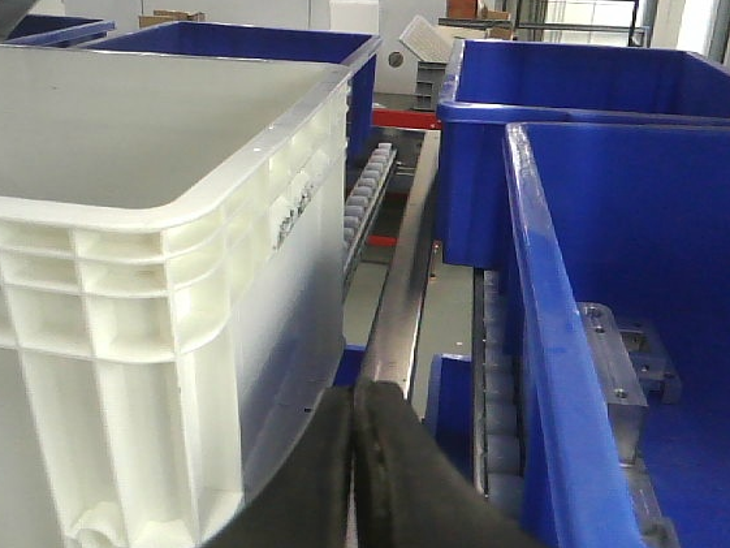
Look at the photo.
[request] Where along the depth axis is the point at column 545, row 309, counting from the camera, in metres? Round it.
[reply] ~0.27m.
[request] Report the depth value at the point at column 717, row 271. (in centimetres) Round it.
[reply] ~60cm.
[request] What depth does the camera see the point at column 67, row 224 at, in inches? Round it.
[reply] ~8in.
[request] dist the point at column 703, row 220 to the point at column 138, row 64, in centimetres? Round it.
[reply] ~50cm.
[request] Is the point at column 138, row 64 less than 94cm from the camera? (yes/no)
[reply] Yes.
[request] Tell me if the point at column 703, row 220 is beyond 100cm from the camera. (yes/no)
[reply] No.
